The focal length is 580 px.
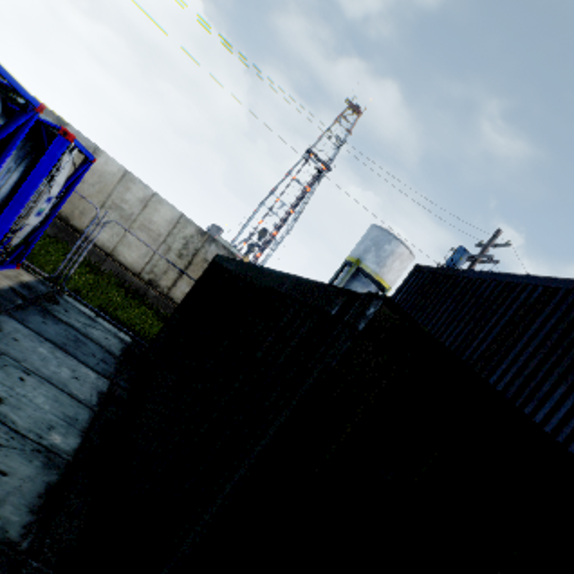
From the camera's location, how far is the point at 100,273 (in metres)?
21.5

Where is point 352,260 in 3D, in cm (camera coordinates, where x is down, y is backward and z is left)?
(-144, -4309, -490)

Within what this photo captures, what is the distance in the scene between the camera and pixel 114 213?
22337mm

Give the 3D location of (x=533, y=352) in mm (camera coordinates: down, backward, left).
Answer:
(1075, -8657, -3790)

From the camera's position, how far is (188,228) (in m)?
22.8

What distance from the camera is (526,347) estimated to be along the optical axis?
29.2 feet

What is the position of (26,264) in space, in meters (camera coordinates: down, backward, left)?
(-0.34, -13.87, 5.97)

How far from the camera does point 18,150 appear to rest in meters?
10.9

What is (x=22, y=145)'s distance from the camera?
10.9m

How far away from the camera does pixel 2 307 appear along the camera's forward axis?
9973 mm

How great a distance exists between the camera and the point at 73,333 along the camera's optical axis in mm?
11497

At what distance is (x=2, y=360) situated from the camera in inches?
306
